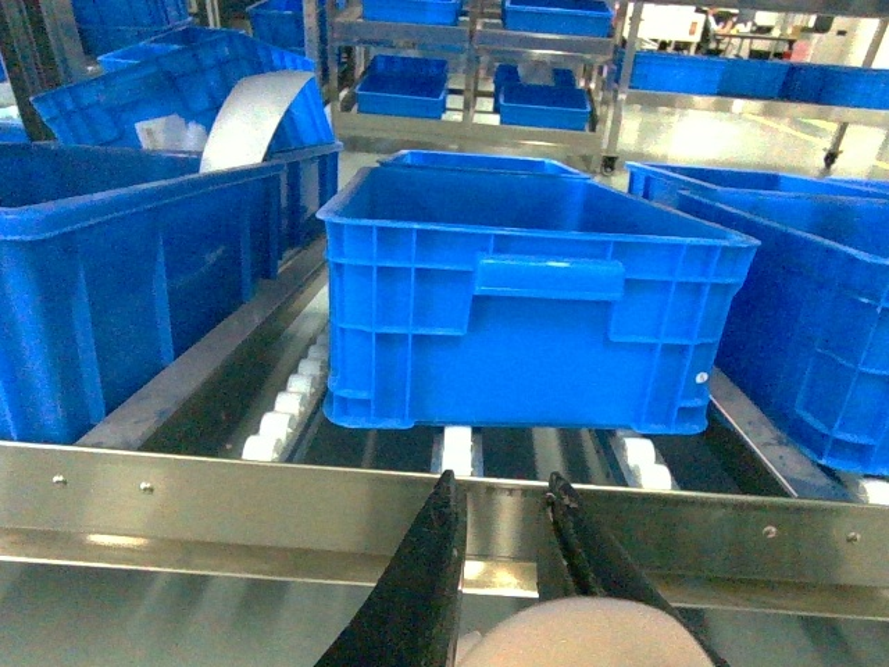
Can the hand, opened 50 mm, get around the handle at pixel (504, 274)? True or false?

true

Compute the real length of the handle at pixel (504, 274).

102 mm

